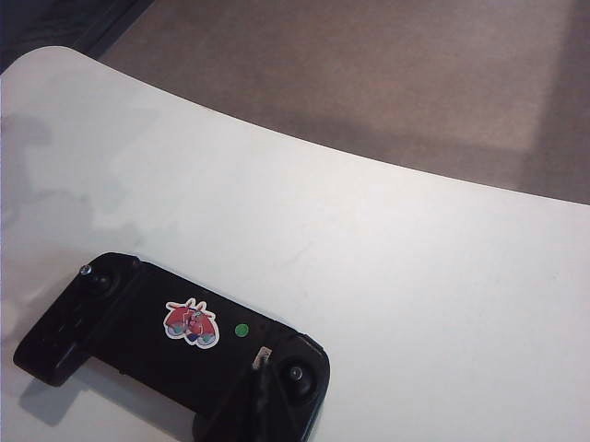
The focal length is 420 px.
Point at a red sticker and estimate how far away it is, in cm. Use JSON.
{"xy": [191, 323], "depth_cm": 30.7}
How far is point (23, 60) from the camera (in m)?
0.479
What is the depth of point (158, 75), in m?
1.316
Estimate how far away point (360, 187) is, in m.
0.383
